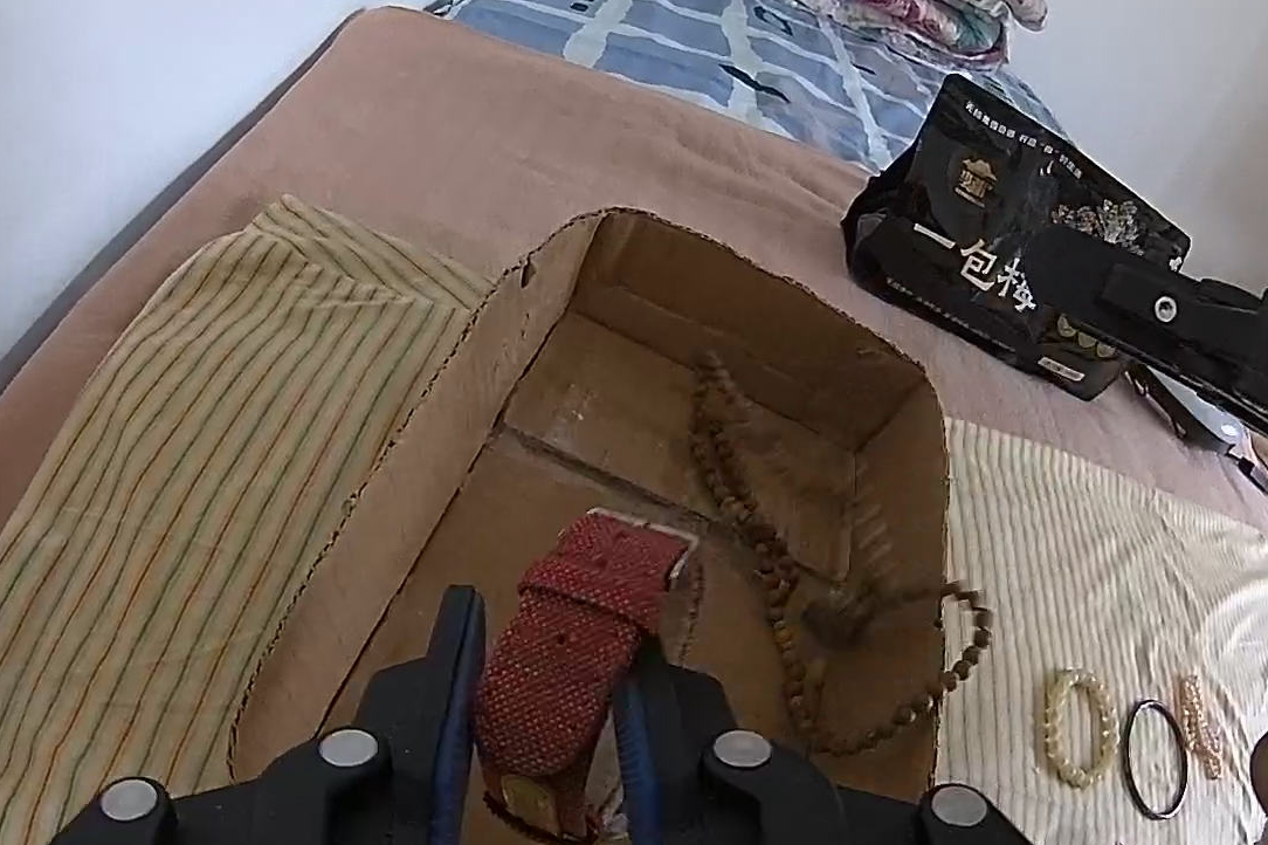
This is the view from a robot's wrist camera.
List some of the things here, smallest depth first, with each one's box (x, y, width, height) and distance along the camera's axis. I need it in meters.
- brown bead necklace: [690, 355, 303, 401], 0.313 m
- black package: [842, 75, 346, 324], 0.380 m

